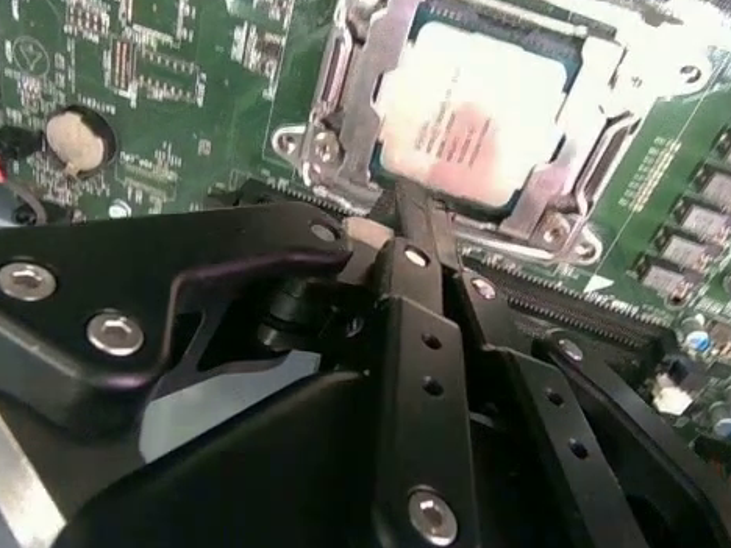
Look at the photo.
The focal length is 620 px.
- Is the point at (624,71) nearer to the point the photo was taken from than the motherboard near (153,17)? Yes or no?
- Yes
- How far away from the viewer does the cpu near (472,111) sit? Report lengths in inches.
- About 6.3 inches
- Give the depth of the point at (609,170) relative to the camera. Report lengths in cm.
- About 16.4 centimeters
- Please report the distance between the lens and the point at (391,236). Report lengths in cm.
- About 13.6 centimeters
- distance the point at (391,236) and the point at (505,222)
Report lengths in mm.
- About 55 millimeters
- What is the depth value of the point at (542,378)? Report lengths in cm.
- About 9.8 centimeters
